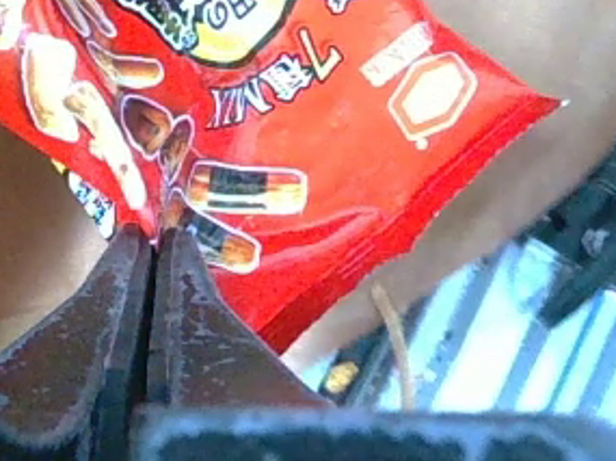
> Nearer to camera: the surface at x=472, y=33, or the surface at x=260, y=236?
the surface at x=260, y=236
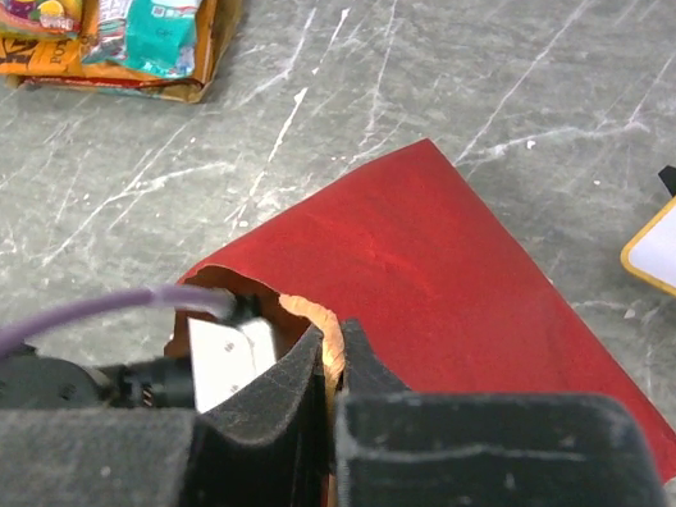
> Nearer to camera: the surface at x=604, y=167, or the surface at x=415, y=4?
the surface at x=604, y=167
